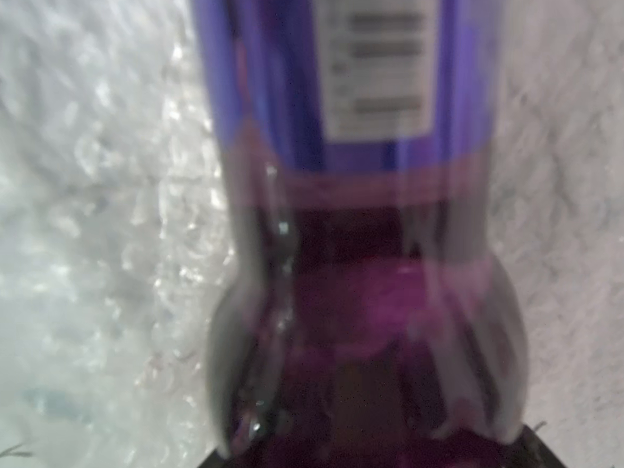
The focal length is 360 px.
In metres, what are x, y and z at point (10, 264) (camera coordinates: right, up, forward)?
(-0.059, -0.006, 0.085)

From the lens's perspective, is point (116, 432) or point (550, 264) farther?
point (116, 432)

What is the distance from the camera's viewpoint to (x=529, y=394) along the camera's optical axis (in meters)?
0.133

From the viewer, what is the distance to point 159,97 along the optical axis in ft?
0.228

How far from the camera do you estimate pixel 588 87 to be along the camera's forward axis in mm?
70

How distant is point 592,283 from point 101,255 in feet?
0.454

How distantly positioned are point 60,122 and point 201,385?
7.3cm

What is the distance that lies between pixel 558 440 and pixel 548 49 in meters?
0.185

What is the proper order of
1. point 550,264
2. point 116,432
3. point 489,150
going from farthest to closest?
1. point 116,432
2. point 550,264
3. point 489,150

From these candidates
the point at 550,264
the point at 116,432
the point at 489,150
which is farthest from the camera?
the point at 116,432

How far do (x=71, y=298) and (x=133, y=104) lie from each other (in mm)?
46

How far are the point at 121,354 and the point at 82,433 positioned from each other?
3.3 centimetres

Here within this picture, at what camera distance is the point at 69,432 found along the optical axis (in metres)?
0.115

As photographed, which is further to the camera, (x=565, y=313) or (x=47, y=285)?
(x=565, y=313)

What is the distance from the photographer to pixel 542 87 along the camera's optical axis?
0.228 ft

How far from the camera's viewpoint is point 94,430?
0.379 feet

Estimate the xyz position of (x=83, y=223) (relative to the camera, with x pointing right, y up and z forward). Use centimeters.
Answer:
(-4.4, 0.2, 8.1)

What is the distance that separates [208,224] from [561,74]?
3.25 inches

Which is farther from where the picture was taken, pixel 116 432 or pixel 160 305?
pixel 116 432

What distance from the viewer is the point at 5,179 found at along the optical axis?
76 millimetres

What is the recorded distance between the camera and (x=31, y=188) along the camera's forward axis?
0.077m

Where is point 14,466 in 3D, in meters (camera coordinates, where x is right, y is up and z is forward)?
(-0.083, -0.063, 0.120)

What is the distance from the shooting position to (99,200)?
7.9cm
